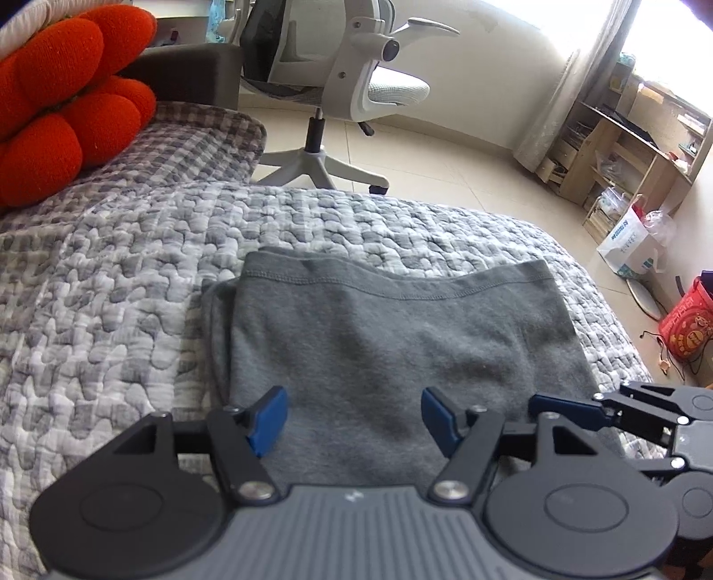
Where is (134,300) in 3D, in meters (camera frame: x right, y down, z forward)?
(-0.154, -0.010, 0.198)

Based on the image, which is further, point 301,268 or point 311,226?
point 311,226

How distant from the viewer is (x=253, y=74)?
2.068 feet

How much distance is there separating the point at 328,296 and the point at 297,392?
0.07 meters

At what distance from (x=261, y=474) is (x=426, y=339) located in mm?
167

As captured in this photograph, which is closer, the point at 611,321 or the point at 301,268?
the point at 301,268

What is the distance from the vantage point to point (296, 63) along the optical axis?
1.894 feet

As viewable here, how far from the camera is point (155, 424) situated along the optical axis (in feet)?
0.27

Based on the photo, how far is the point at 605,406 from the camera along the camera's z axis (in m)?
0.15

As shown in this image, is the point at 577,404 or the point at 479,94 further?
the point at 479,94

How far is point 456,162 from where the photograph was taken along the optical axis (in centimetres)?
174.9

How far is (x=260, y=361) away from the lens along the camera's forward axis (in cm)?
17.7

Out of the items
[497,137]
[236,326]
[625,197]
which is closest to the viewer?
[236,326]

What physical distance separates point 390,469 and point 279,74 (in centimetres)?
79.1

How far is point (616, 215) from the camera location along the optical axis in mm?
1417

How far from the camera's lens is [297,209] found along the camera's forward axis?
0.32 metres

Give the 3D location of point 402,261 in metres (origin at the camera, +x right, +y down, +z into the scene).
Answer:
(0.043, -0.047, 0.294)

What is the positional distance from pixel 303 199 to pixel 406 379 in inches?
9.10

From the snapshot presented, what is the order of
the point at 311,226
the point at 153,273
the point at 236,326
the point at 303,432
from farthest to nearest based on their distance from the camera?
the point at 311,226 → the point at 153,273 → the point at 236,326 → the point at 303,432

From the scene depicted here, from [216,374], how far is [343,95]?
64.9 centimetres

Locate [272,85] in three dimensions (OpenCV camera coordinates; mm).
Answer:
(-193, -547, 644)

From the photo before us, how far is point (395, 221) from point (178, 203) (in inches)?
8.62

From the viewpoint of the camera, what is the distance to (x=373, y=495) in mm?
59
